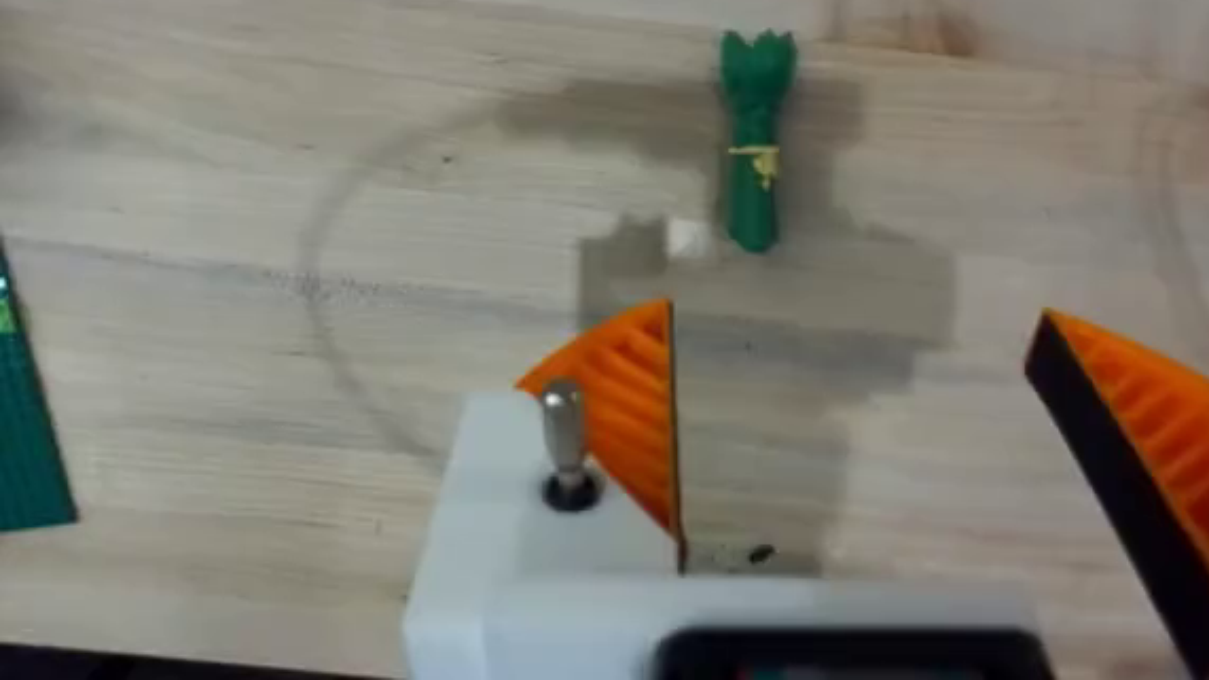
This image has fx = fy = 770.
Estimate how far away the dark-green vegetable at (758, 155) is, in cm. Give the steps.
True size ≈ 10.0 cm
Opposite edges: (758, 34), (758, 253)
Apparent size = 253 - 34 = 219 px
Depth = focal length · true size / apparent size = 770 · 10.0 / 219 = 35.2 cm
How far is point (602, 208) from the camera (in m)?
0.381
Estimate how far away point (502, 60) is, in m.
0.369
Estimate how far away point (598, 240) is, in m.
0.384
